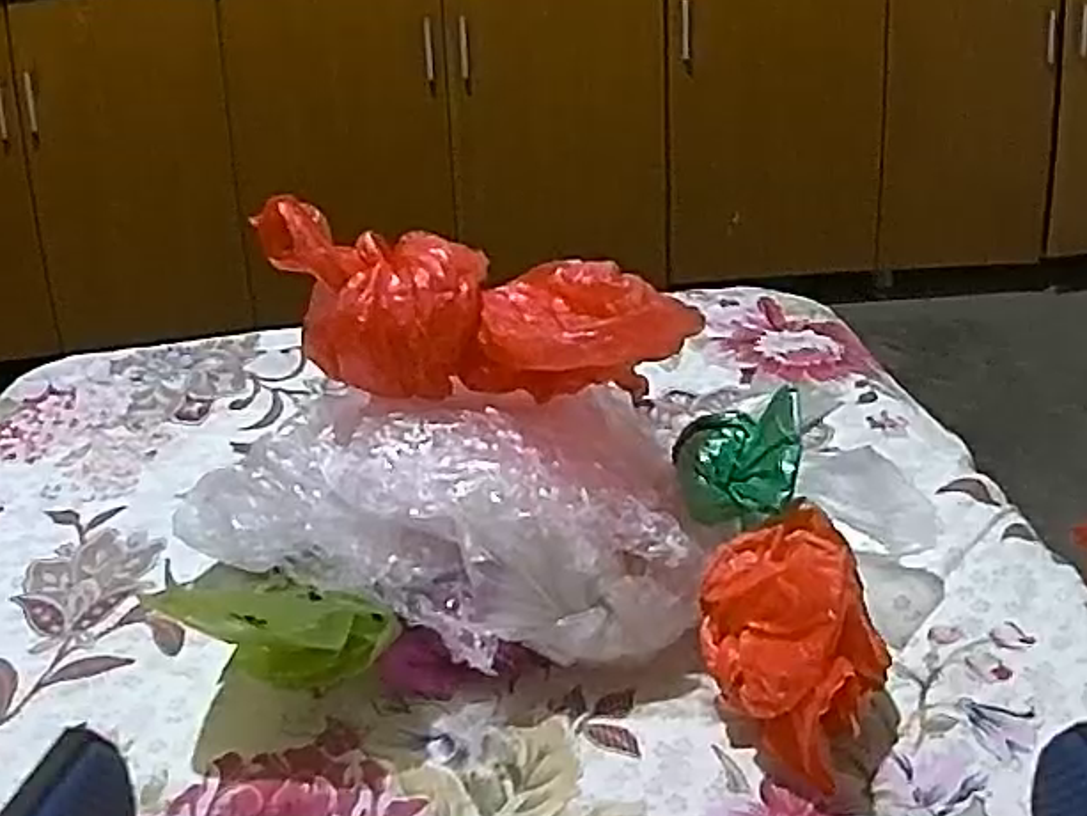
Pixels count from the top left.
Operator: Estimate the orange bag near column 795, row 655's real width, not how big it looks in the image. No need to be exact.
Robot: Approximately 0.06 m.
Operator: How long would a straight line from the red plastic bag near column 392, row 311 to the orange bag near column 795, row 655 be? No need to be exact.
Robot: Approximately 0.19 m.
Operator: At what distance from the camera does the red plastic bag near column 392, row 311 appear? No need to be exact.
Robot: Approximately 0.39 m.
